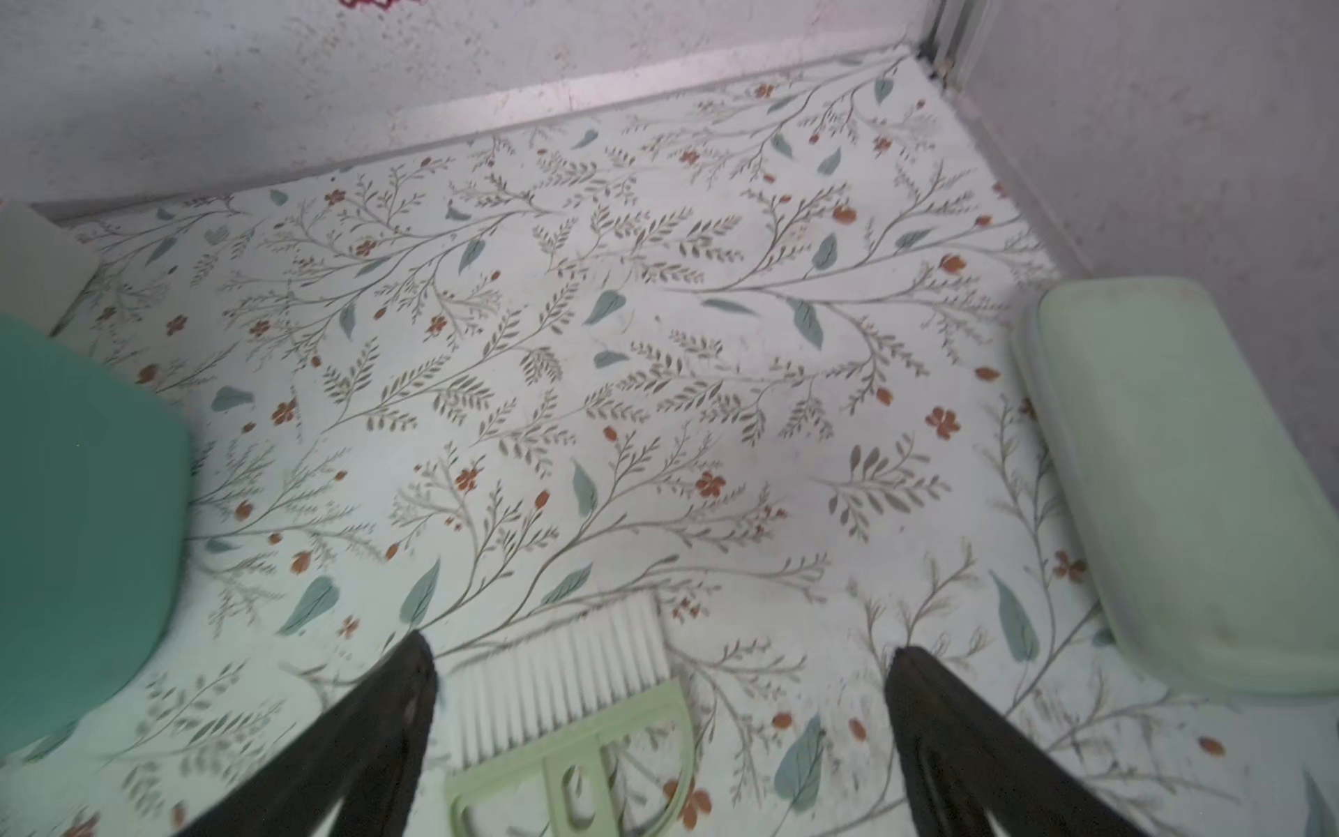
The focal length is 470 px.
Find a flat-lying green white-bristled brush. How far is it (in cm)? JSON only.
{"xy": [574, 687], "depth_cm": 21.5}
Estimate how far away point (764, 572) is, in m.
0.227
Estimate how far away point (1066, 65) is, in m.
0.330
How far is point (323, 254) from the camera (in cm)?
36.6
